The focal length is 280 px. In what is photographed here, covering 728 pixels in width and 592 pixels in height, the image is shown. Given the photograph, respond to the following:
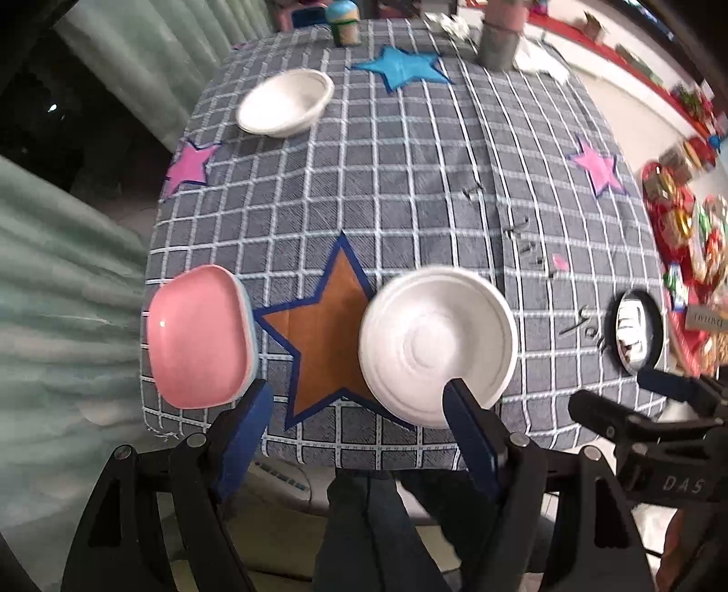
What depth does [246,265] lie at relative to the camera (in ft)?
1.012

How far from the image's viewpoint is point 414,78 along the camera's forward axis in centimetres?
33.5

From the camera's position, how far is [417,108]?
1.048 ft

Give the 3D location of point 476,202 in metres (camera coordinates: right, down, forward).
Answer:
(0.134, -0.125, 0.289)

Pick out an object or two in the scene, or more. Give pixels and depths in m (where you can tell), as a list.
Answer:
- white round plate [440, 344]: 0.270 m
- white bowl [283, 102]: 0.333 m
- pink square plate [198, 336]: 0.290 m
- small cup [346, 23]
- grey cylinder [499, 43]

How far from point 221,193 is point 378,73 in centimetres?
32.1

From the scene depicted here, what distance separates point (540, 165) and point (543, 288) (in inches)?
7.08

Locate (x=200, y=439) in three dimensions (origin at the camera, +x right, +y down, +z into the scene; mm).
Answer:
(-50, 40, 71)

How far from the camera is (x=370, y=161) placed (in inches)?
12.20

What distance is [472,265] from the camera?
0.283 meters

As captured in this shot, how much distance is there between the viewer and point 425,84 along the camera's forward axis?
32.9cm

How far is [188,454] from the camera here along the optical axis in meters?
0.063

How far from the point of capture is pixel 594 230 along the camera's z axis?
0.271 m

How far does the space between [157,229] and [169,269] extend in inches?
3.27

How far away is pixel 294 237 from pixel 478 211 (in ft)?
0.702
